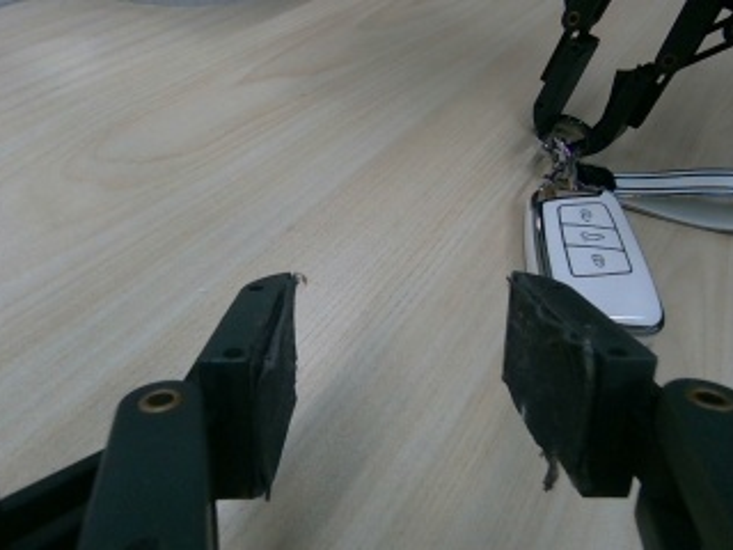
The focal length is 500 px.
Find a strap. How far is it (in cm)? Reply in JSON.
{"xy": [718, 200], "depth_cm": 21.3}
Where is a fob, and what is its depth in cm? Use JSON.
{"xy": [582, 250], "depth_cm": 16.8}
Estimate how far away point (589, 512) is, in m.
0.131
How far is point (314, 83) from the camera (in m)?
0.226
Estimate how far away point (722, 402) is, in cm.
6.4
